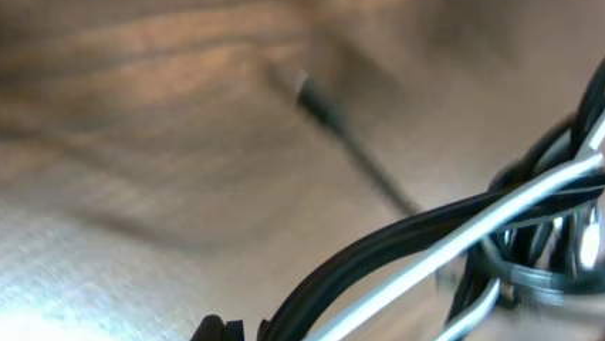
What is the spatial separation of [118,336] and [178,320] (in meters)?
0.025

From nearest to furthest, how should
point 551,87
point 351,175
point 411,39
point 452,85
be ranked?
point 351,175
point 411,39
point 452,85
point 551,87

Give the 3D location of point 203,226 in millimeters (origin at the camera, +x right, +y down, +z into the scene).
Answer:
(-41, 23, 186)

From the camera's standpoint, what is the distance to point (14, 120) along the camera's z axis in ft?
0.451

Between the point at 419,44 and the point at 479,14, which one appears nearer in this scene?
the point at 419,44

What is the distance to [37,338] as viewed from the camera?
14.6cm

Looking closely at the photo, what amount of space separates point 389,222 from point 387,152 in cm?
3.9

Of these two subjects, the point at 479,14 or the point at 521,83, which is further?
the point at 521,83

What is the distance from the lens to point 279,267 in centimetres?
21.4

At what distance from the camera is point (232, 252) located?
0.196 m

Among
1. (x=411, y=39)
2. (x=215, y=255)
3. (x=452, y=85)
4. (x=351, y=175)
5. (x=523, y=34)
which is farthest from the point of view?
(x=523, y=34)

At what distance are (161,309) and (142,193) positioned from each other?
0.047 m

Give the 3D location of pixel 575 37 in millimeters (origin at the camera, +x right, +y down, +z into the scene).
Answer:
(222, -108, 405)

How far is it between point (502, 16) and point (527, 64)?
0.049m

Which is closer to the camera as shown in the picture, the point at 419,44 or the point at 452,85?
the point at 419,44

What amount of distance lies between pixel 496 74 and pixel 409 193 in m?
0.116

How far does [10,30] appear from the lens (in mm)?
135

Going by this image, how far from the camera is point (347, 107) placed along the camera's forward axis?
0.236m

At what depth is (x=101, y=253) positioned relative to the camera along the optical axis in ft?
0.521

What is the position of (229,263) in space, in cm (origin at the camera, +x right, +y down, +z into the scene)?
(-3.2, 4.0, 19.5)

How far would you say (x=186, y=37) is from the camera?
0.176 metres

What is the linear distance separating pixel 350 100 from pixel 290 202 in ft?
0.203

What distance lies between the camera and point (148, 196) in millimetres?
169
